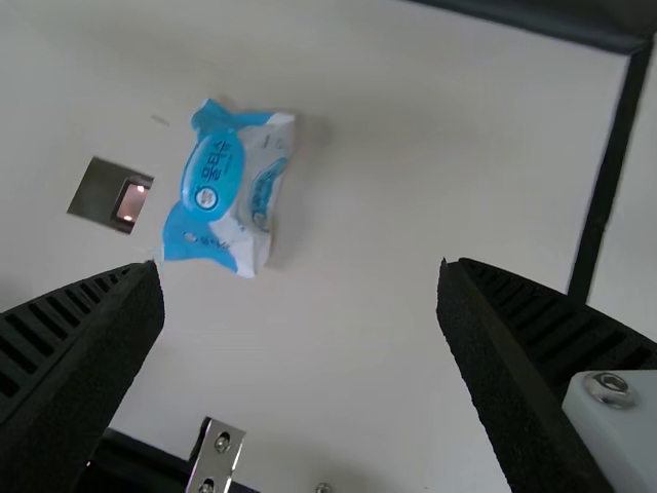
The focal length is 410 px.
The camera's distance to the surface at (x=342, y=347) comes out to 0.339 metres.
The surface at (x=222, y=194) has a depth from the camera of 0.293 metres.
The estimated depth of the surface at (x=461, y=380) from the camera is 0.328 metres.
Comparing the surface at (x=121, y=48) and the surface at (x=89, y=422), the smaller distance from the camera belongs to the surface at (x=89, y=422).
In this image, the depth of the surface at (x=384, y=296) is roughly 0.343 metres.
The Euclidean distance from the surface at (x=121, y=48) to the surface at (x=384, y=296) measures 0.356 metres.
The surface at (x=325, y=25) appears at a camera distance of 0.389 metres.
